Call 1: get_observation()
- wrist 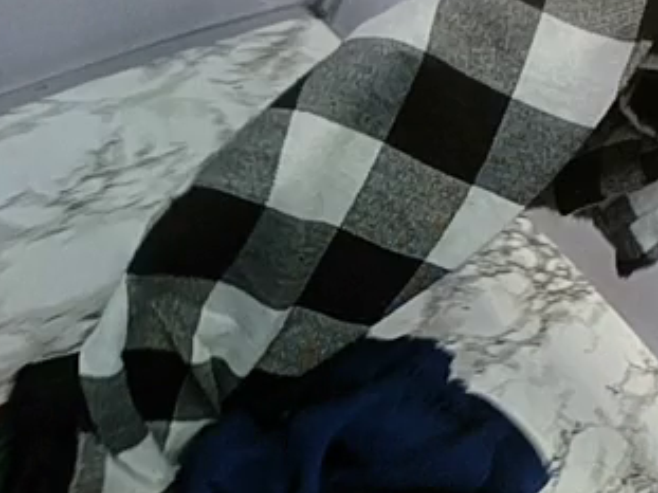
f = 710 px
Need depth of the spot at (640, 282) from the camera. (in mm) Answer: 688 mm
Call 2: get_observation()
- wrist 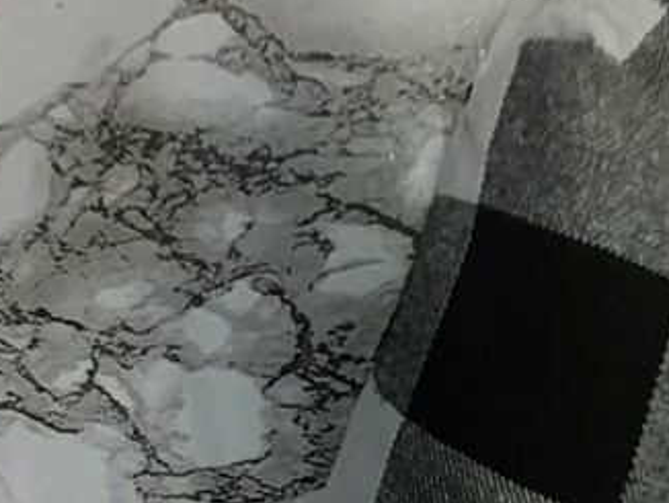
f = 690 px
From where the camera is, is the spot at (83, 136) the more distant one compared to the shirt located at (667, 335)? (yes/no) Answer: Yes
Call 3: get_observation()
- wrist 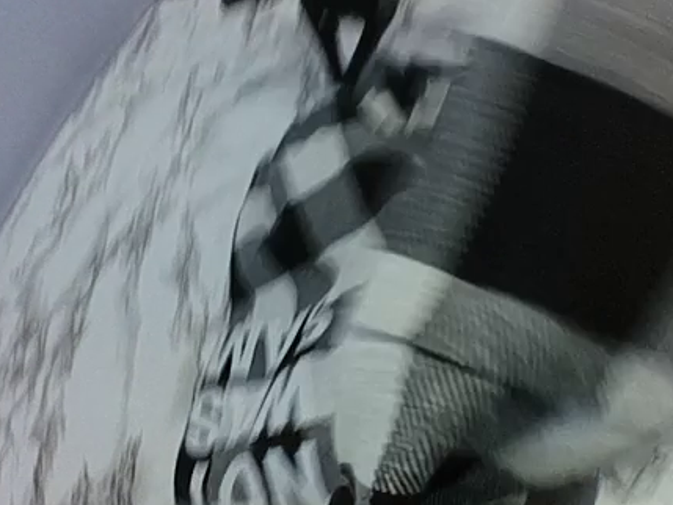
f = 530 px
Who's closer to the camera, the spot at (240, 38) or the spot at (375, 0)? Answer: The spot at (375, 0)
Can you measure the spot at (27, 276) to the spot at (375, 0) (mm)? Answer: 393 mm
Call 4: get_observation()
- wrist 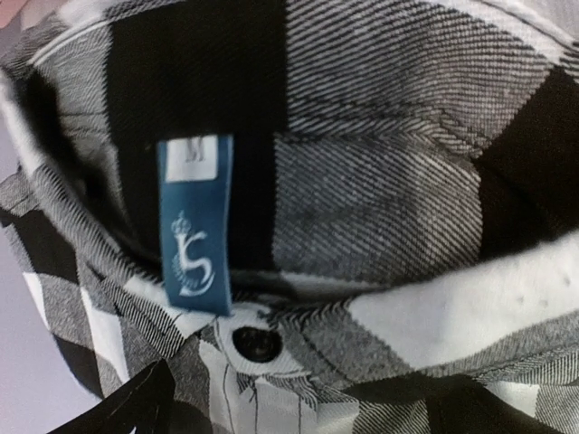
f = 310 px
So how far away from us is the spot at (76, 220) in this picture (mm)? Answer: 69 mm
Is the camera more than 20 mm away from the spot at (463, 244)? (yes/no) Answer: Yes
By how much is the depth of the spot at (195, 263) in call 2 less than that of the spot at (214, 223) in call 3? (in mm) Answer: 256 mm
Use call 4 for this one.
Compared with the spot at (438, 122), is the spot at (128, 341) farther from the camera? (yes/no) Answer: Yes
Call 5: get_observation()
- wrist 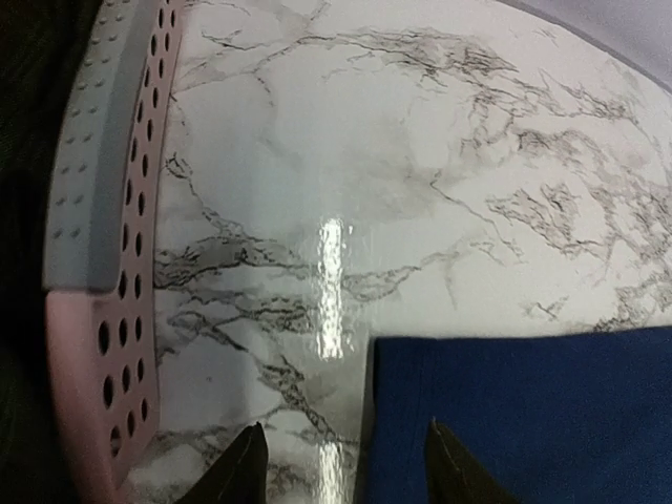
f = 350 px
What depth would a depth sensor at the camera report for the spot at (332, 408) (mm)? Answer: 141 mm
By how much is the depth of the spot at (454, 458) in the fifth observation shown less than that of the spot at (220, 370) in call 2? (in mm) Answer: 72 mm
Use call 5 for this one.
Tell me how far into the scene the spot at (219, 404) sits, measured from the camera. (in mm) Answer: 132 mm
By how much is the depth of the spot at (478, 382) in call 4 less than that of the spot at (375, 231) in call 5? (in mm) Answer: 87 mm
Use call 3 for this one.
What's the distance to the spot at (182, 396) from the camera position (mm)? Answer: 337 mm
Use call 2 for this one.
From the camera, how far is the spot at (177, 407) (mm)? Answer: 143 mm
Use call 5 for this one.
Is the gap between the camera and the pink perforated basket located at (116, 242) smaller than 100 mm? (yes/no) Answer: Yes
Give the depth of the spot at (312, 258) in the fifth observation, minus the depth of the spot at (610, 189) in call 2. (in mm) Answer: 55 mm
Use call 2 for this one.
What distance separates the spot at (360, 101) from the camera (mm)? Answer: 140 mm
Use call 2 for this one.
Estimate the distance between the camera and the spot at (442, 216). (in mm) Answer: 118 mm
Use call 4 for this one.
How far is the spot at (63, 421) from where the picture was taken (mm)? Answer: 152 mm
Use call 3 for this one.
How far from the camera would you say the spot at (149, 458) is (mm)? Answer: 321 mm
